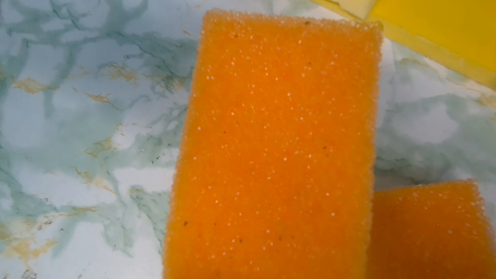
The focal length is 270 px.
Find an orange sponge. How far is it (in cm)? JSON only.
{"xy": [271, 184], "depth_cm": 9.2}
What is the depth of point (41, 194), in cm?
17.8
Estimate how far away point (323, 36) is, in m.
0.10
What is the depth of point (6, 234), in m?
0.17
